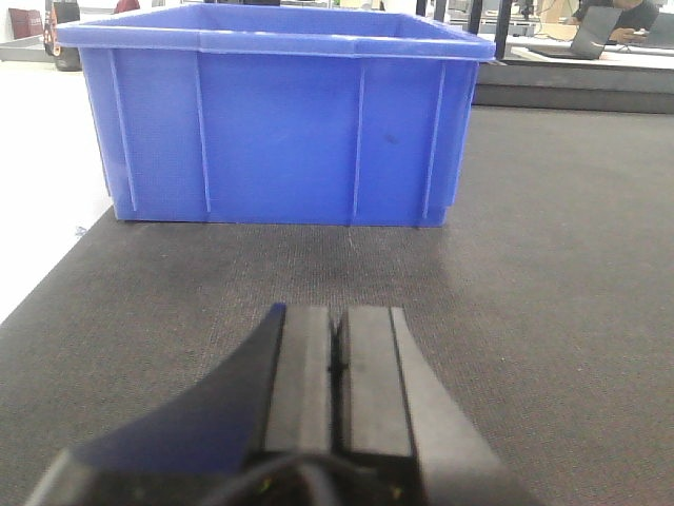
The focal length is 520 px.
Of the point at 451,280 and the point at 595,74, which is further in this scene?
the point at 595,74

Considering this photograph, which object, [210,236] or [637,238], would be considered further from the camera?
[637,238]

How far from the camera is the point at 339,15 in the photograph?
0.803m

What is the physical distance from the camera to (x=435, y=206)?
0.492 meters

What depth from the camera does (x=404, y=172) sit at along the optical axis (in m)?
0.473

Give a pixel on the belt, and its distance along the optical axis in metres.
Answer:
(548, 294), 0.400 metres

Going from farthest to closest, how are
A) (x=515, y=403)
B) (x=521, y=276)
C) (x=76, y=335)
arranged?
(x=521, y=276)
(x=76, y=335)
(x=515, y=403)

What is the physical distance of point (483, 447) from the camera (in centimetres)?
7.5

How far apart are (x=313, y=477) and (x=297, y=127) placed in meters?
0.401

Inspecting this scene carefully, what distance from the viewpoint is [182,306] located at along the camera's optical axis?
36.2 centimetres

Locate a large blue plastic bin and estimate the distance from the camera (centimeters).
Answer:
[278, 116], 44.0 centimeters

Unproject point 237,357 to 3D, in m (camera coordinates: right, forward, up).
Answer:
(-0.016, 0.093, -0.023)

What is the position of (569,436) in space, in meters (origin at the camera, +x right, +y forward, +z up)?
(0.126, 0.272, -0.107)

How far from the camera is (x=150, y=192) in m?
0.467

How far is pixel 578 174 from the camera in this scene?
0.674m

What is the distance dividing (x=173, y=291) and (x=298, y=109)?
0.181m

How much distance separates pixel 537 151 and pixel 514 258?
0.370 meters

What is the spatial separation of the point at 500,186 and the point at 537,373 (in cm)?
34.5

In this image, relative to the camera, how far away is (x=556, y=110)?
1.019 meters
